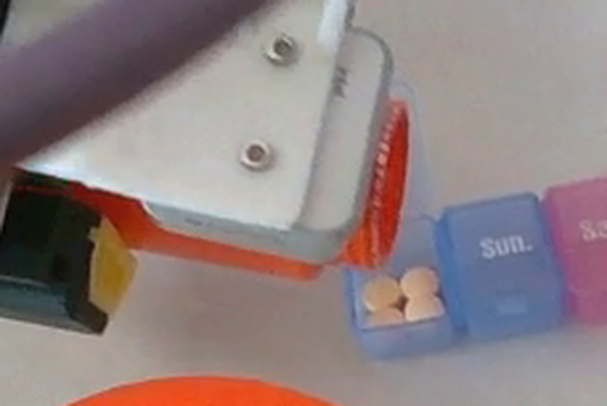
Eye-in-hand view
the blue box near (499, 266) breadth:
3 cm
the blue box near (499, 266) camera distance:
28 cm
